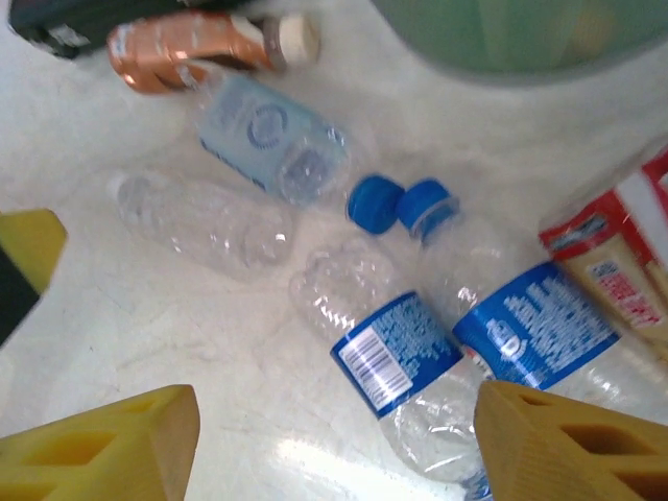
Suppose the blue-capped bottle located at (523, 320) and the white cap located at (297, 30) were shifted, keeping their distances from the camera, so it looked straight through both. Which would be in front, the white cap located at (297, 30) or the blue-capped bottle located at (523, 320)? The blue-capped bottle.
Approaching the blue-capped bottle located at (523, 320) to sweep it apart from the white cap located at (297, 30): come at it from the right or left, in camera terms? Left.
Seen from behind a backlit sign showing this photo, does the white cap located at (297, 30) appear to the right or left of the blue-capped bottle located at (523, 320)? Right.
